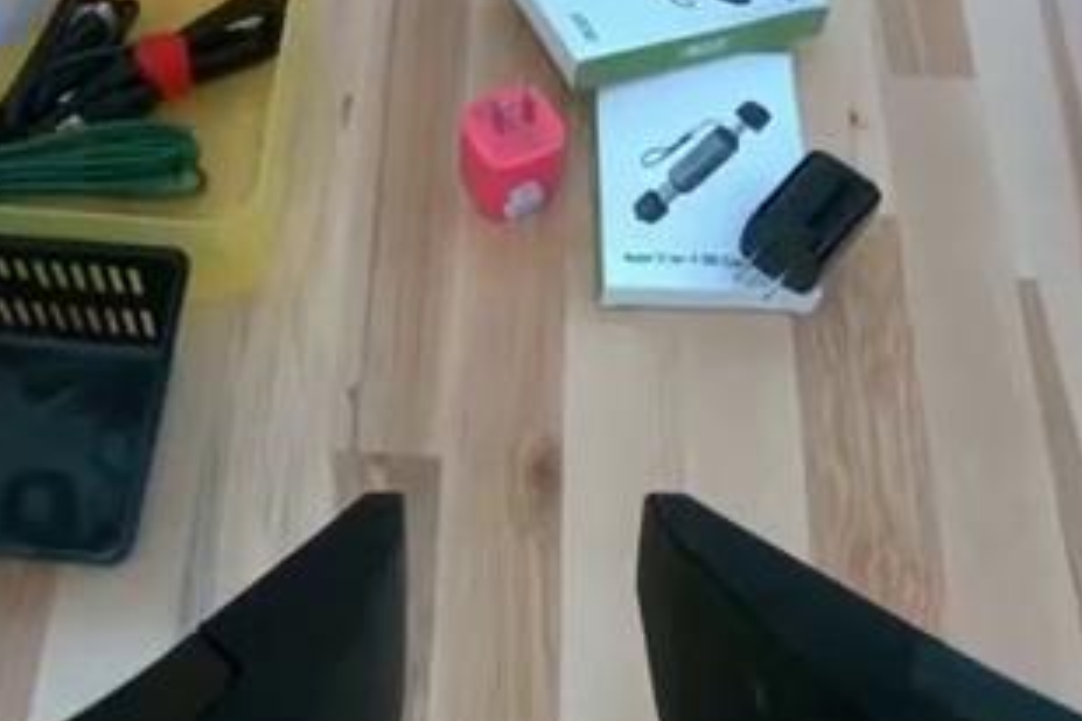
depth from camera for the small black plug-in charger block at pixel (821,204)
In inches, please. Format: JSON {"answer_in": 16.1}
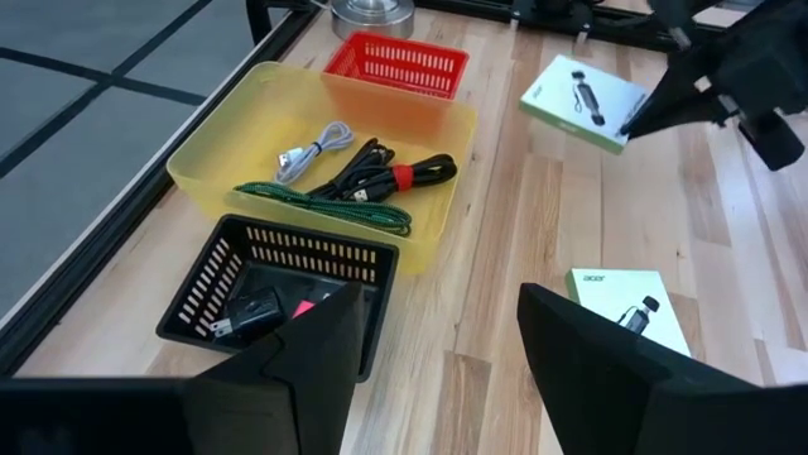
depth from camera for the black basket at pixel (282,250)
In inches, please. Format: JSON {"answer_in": 14.0}
